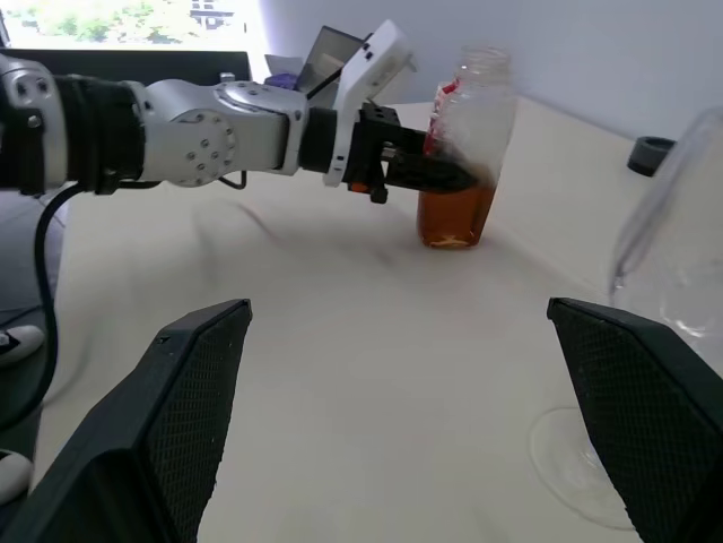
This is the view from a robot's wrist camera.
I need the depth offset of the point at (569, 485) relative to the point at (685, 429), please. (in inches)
6.1
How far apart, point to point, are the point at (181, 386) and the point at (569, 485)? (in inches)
8.6
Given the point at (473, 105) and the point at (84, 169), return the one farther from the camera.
point at (473, 105)
